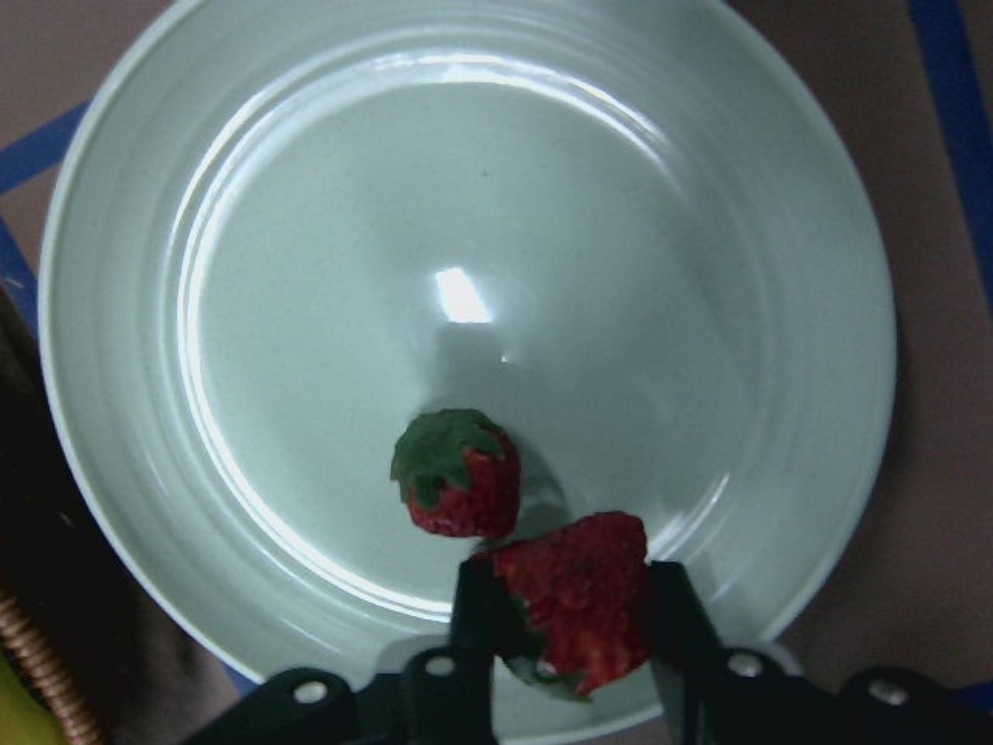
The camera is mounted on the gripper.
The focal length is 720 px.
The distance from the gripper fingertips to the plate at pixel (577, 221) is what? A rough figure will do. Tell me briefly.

4 inches, roughly.

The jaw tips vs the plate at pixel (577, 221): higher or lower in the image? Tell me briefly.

The jaw tips are lower in the image.

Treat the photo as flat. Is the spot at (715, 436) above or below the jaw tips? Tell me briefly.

In the photo, the spot at (715, 436) is above the jaw tips.

